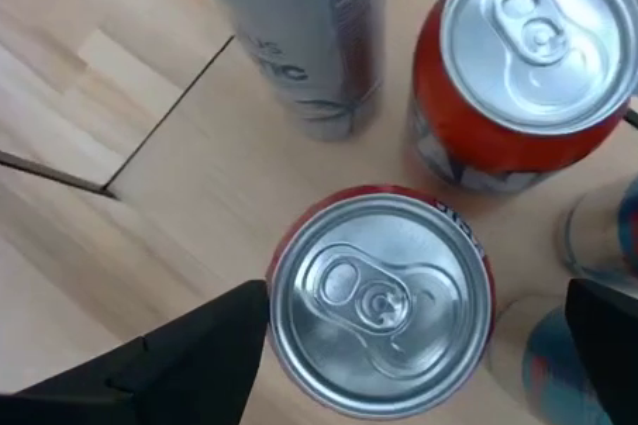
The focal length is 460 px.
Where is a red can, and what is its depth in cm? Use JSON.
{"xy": [380, 277], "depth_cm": 11.4}
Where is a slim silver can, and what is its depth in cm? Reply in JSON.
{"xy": [303, 6], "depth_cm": 12.0}
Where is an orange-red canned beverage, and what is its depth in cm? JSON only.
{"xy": [531, 48], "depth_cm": 12.1}
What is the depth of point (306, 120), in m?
0.214
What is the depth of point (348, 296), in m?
0.113
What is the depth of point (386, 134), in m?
0.244
